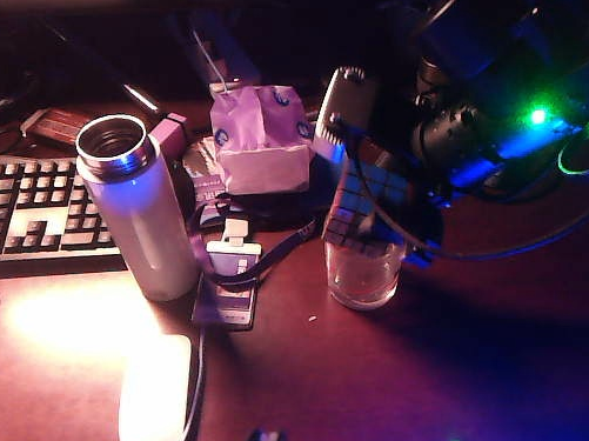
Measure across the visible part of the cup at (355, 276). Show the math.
Actual size ≈ 6.9 cm
Edges: (327, 276), (397, 276)
Apparent size = 397 - 327 = 70 px
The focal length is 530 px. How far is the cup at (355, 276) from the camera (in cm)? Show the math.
Distance from the camera = focal length * actual size / apparent size = 530 * 6.9 / 70 = 52.2 cm
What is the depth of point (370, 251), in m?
0.464
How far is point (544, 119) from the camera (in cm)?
31.7
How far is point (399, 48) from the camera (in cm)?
80.8
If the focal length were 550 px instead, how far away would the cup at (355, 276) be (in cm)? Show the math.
Distance from the camera = focal length * actual size / apparent size = 550 * 6.9 / 70 = 54.2 cm
